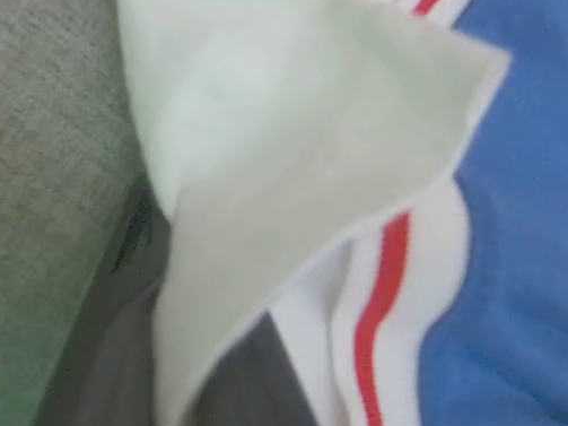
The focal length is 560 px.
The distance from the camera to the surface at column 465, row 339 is one hundred thirty-three millimetres.
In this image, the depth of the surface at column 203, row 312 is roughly seventy-six millimetres.
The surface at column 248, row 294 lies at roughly seventy-eight millimetres from the camera.
